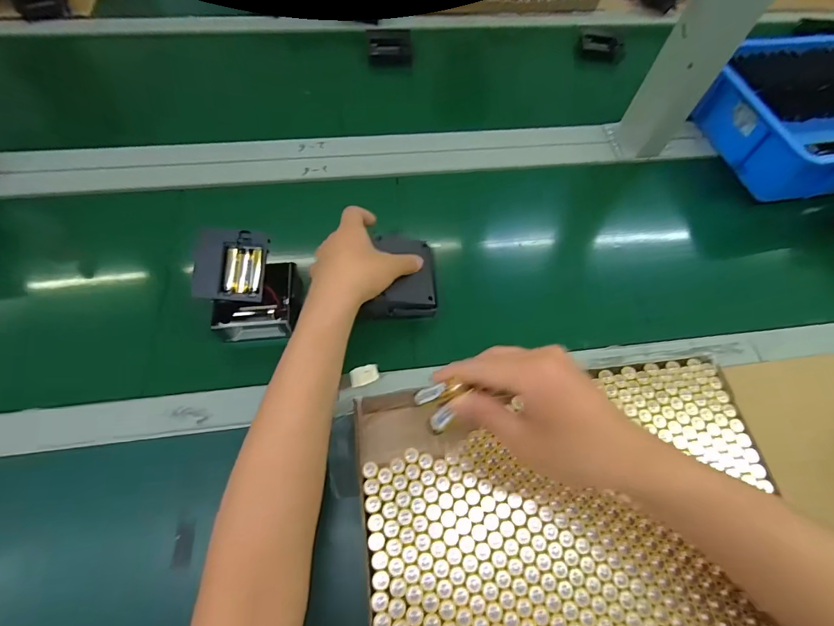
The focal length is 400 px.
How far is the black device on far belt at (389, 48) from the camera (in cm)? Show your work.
Opposite edges: (367, 48), (412, 48)
True size ≈ 8.3 cm
Size in the image = 412 − 367 = 45 px
Distance from the camera = focal length × true size / size in the image = 400 × 8.3 / 45 = 73.8 cm
